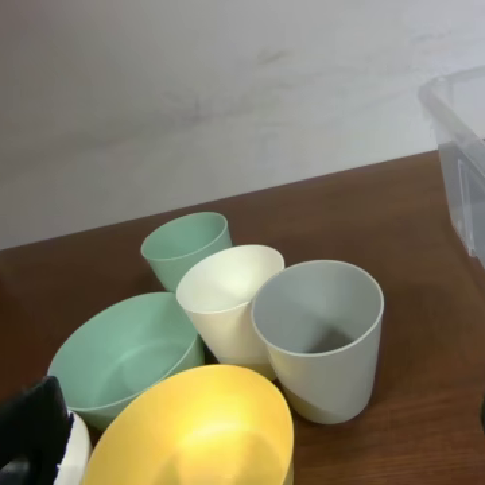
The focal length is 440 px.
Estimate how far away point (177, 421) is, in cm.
28.5
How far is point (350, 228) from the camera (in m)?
0.478
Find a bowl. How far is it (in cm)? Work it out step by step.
Location: (202, 431)
Edge pixels: (112, 425), (291, 425)
Apparent span = 291 − 112 = 179 px
Actual span ≈ 10.8 cm
Depth = focal length × actual span / apparent span = 440 × 10.8 / 179 = 26.5 cm
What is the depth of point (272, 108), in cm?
57.7
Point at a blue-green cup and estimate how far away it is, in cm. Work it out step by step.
Location: (190, 237)
Edge pixels: (152, 270), (222, 214)
Apparent span = √((222 − 152)² + (270 − 214)²) = 90 px
Actual span ≈ 7.8 cm
Depth = focal length × actual span / apparent span = 440 × 7.8 / 90 = 38.1 cm
